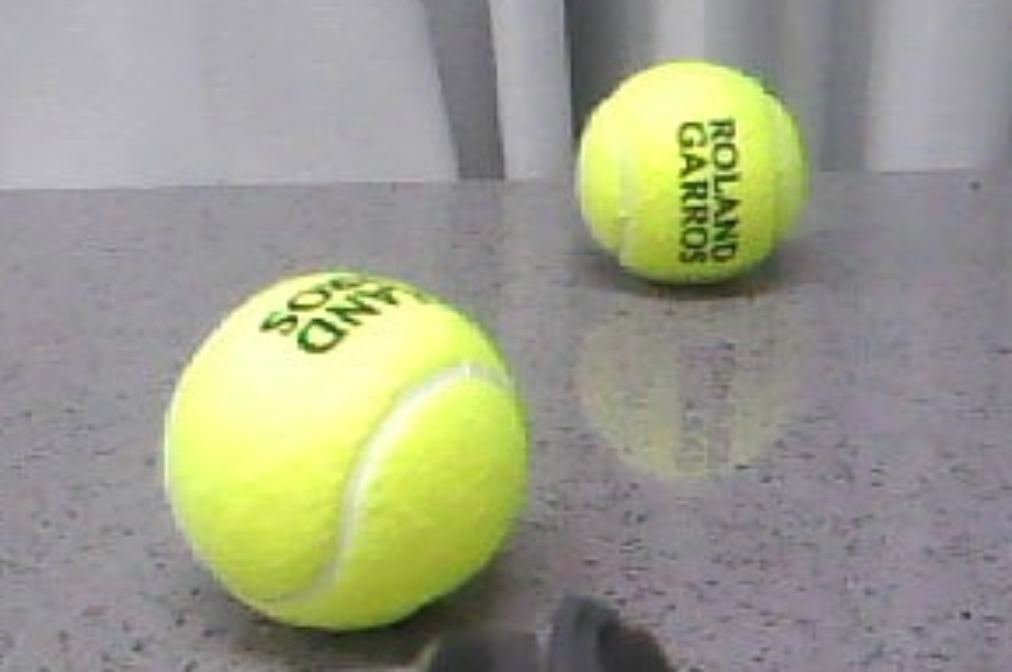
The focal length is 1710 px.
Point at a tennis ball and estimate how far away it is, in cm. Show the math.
Position in the image: (344, 432)
Edge pixels: (184, 527), (507, 366)
Span in pixels = √((507 - 184)² + (527 - 366)²) = 361 px
True span ≈ 6.7 cm
Distance from the camera = focal length × true span / span in pixels = 1710 × 6.7 / 361 = 31.7 cm
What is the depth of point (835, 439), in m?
0.42
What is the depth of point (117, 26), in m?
0.64
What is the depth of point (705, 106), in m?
0.50
